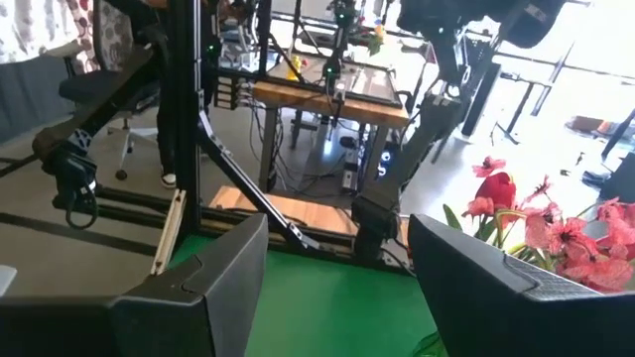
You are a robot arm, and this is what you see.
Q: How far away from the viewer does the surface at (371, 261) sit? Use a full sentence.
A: Measured from the camera, the surface at (371, 261) is 639 mm away.
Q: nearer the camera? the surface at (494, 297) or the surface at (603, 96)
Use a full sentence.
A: Checking the surface at (494, 297) against the surface at (603, 96), the one with less depth is the surface at (494, 297).
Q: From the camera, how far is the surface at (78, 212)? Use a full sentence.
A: The estimated depth of the surface at (78, 212) from the camera is 641 mm.
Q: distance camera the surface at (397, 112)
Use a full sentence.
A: The z-distance from the camera to the surface at (397, 112) is 1558 mm.
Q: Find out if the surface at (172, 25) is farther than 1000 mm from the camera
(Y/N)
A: N
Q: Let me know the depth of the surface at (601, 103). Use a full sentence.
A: The range from the camera to the surface at (601, 103) is 3917 mm.
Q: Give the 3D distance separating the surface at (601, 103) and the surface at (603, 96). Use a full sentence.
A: The Euclidean distance from the surface at (601, 103) to the surface at (603, 96) measures 85 mm.
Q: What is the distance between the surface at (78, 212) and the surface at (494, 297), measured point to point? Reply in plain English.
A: Straight-line distance, the surface at (78, 212) to the surface at (494, 297): 772 mm.
